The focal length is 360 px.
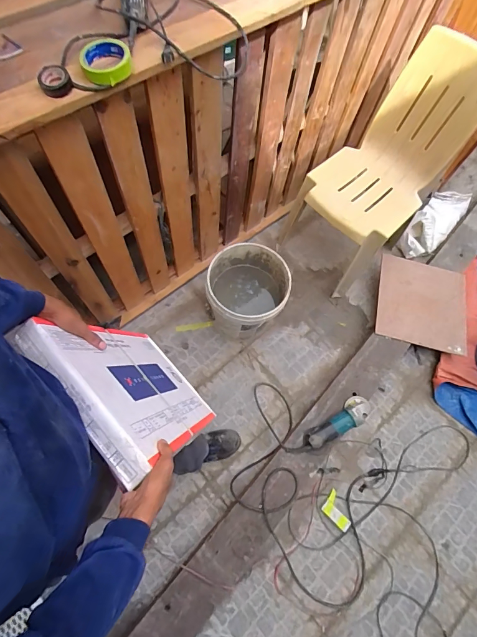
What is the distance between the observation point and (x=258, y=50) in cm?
96.4

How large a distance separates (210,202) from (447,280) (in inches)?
44.04

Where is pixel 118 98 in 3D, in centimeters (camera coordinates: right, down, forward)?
(-25.4, -46.5, 75.4)

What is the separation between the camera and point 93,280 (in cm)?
118.8

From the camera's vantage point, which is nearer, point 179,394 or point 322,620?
point 179,394

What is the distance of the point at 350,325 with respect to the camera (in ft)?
5.246

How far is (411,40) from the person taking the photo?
1.351m

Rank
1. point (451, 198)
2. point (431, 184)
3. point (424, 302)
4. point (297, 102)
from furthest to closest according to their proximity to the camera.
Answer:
point (451, 198) → point (424, 302) → point (431, 184) → point (297, 102)

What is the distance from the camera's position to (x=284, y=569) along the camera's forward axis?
1223 millimetres

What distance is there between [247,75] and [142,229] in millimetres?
542

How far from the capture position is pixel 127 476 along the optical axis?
1.684 ft

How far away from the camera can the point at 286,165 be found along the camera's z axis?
4.931 ft

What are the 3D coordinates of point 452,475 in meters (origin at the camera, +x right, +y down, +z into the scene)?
(0.840, 0.618, 1.402)

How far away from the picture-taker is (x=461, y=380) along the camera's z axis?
1515 millimetres

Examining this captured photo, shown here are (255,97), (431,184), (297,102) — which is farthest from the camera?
(431,184)

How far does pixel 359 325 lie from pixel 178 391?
1007 millimetres

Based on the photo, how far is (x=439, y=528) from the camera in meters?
1.321

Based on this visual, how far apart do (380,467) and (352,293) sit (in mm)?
794

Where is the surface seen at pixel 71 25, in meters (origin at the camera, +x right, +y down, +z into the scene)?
(-0.358, -0.627, 0.765)

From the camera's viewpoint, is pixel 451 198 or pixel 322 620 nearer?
pixel 322 620

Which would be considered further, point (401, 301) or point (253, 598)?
point (401, 301)

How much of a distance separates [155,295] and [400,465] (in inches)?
47.36

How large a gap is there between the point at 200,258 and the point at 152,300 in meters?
0.289
